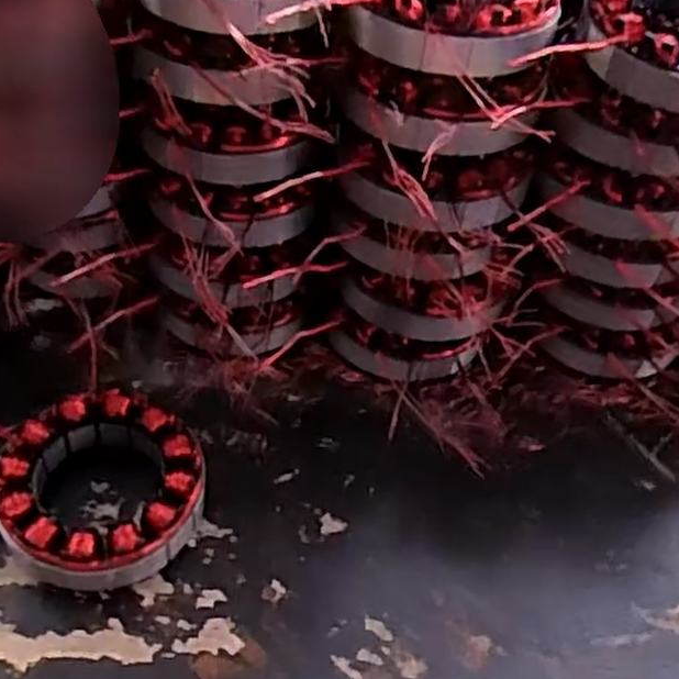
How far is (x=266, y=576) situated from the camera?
35.9 cm

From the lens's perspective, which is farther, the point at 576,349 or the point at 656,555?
the point at 576,349

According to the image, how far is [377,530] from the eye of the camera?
0.380 m

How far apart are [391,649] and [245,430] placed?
0.126 metres

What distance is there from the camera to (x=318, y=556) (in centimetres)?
36.8

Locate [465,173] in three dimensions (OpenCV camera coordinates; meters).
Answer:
(0.052, -0.070, 0.351)

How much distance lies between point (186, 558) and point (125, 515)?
3.6 cm

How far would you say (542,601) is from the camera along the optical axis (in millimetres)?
368

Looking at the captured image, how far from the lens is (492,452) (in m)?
0.412

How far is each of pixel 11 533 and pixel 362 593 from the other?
148mm

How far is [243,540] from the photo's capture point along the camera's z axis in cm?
37.0

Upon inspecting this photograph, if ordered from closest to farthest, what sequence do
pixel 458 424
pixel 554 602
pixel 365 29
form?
pixel 365 29 → pixel 554 602 → pixel 458 424

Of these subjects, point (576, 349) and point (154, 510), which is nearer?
point (154, 510)

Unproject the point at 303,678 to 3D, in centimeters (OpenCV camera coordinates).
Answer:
(-1.4, 13.6, 33.2)

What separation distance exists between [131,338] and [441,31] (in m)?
0.216

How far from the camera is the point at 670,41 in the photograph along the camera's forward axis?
31.5 centimetres

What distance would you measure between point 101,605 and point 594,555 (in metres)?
0.220

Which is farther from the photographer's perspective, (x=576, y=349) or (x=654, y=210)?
(x=576, y=349)

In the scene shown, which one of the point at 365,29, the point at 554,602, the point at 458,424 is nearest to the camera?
the point at 365,29

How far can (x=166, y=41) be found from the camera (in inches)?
13.35

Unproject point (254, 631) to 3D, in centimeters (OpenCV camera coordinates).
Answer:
(-3.5, 12.1, 34.2)

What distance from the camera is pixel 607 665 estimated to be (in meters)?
0.352

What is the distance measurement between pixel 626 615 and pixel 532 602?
41mm
